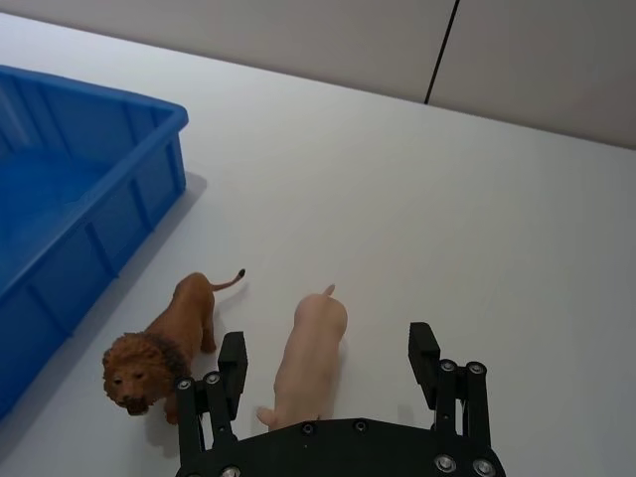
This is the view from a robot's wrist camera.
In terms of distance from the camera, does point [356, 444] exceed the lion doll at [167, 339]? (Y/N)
N
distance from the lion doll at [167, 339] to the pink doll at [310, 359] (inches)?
About 2.7 inches
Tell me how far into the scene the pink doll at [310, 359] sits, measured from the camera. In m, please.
About 0.194 metres
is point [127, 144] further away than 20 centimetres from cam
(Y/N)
Y
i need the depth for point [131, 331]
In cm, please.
About 24.2 centimetres
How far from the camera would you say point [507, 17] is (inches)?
About 16.4 inches
